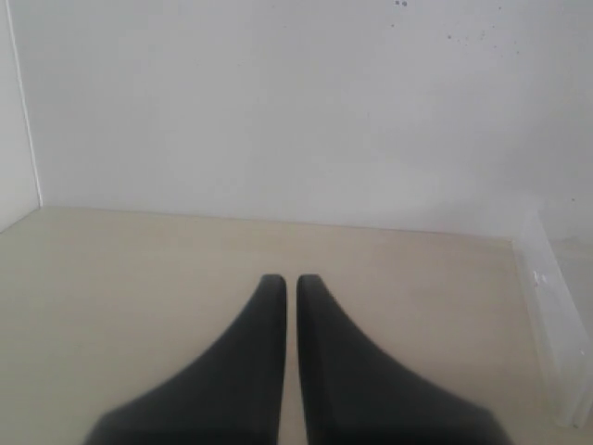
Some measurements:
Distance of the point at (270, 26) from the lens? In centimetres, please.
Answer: 55.8 centimetres.
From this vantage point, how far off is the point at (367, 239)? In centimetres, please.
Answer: 63.6 centimetres.
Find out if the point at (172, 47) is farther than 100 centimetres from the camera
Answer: No.
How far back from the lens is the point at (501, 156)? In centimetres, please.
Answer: 59.0 centimetres.
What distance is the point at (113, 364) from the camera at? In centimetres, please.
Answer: 40.6 centimetres.
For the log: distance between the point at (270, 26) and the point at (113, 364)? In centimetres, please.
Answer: 40.9 centimetres.
